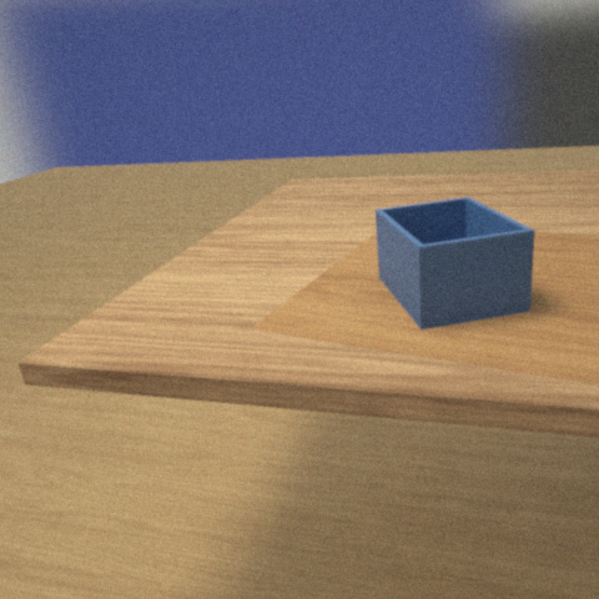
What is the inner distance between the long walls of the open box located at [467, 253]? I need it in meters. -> 0.108
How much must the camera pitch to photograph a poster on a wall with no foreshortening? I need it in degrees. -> 23
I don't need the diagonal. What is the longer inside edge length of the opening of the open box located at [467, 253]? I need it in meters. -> 0.145
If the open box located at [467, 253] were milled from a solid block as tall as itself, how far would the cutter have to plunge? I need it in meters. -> 0.083
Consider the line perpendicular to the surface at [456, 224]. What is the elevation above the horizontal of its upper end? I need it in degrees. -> 0
